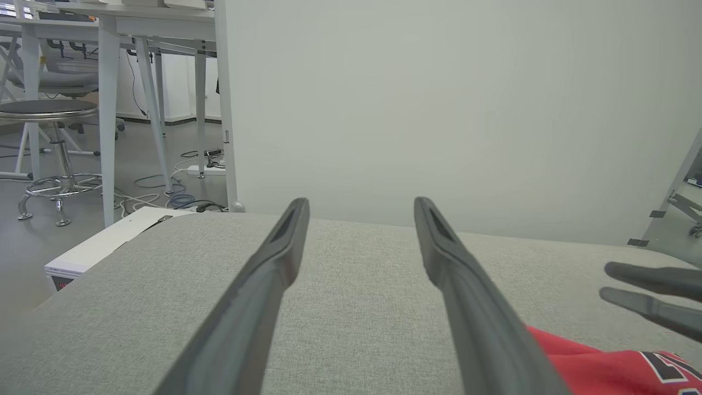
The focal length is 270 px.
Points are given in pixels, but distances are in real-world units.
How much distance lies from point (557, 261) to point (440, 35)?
51.1 centimetres

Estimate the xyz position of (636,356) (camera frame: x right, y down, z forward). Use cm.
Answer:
(25.2, 15.0, 21.8)

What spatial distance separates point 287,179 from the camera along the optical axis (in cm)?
76.1

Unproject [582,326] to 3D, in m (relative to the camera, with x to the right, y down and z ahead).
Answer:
(0.279, 0.168, 0.309)

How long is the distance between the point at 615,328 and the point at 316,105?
670mm

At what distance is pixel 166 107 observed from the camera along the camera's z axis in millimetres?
2671

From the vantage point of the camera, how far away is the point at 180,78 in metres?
2.720

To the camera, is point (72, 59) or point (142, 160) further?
point (72, 59)

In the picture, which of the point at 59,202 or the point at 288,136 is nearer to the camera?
the point at 288,136

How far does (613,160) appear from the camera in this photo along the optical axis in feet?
2.123

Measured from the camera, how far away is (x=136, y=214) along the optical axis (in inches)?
33.65

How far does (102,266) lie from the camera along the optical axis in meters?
0.364

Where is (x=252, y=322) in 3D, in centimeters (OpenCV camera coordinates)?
(-2.3, 3.2, 6.2)

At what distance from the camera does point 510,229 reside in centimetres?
74.5

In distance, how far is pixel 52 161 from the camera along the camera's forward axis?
3.803ft

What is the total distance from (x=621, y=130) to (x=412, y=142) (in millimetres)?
501

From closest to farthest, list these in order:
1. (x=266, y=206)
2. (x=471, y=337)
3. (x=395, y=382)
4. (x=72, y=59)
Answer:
(x=471, y=337) < (x=395, y=382) < (x=266, y=206) < (x=72, y=59)

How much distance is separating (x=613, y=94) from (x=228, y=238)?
34.42 inches

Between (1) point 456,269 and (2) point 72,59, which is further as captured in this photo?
(2) point 72,59

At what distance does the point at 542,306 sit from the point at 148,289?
494mm

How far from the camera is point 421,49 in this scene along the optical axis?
604mm

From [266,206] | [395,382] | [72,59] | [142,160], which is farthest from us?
[72,59]

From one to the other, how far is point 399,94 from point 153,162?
1845 mm
